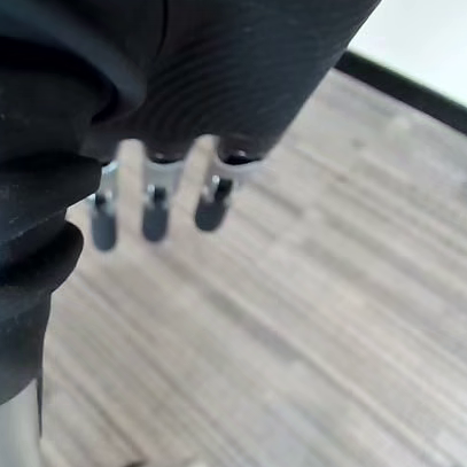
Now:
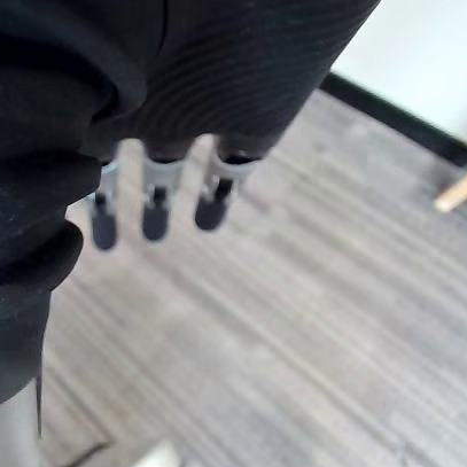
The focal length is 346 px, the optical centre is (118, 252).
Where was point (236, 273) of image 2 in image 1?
[270, 284]
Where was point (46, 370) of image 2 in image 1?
[72, 385]
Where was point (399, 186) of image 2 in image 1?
[447, 183]
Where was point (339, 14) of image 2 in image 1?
on the gripper
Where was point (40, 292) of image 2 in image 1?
on the gripper
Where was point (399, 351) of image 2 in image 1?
[448, 365]
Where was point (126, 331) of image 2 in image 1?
[156, 346]
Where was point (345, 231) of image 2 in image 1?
[388, 235]
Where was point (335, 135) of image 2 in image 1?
[374, 130]
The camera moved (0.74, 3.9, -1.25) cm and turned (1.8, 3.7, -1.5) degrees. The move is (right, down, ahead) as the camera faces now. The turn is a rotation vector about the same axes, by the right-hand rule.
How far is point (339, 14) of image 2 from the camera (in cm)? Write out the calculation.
In image 1: it moves with the camera, so can't triangulate
Depth ≈ 6.3 cm
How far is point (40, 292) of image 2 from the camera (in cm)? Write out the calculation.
In image 1: it moves with the camera, so can't triangulate
Depth ≈ 7.1 cm
